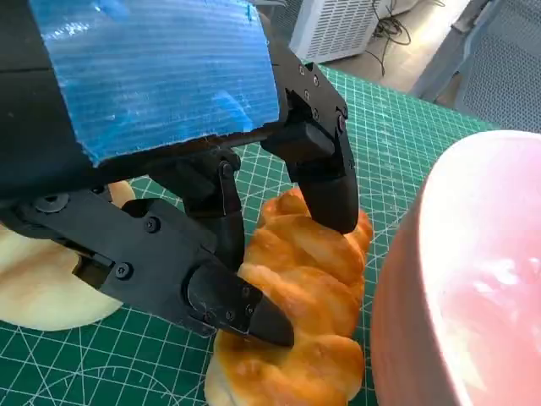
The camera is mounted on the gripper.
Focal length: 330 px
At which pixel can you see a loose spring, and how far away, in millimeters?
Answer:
I can't answer that: there isn't a loose spring in the photo.
Where in the image do you see a braided bread loaf, and how far from the camera (in millimeters)?
Answer:
x=300, y=305, 118 millimetres
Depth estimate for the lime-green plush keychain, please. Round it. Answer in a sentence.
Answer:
I'd need a view that shows the lime-green plush keychain, and this one doesn't.
